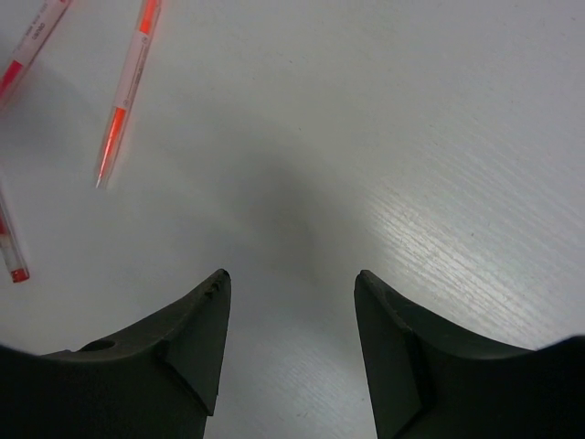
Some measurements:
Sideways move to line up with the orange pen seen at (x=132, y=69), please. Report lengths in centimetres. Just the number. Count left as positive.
+10.0
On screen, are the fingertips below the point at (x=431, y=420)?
no
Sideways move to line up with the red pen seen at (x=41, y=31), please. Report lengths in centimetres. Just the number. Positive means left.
+16.5
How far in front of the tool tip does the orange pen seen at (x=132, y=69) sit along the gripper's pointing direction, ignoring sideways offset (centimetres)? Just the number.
14.0
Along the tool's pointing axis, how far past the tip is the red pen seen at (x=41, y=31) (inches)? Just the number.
6.7
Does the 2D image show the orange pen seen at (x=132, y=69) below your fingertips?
no
